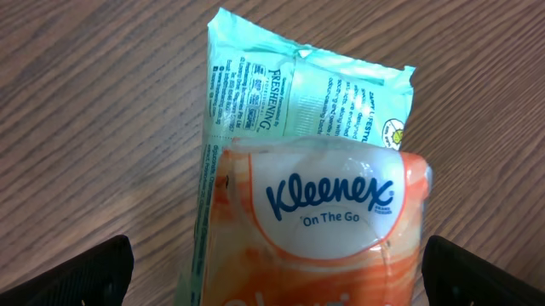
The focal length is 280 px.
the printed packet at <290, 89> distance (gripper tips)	0.06 m.
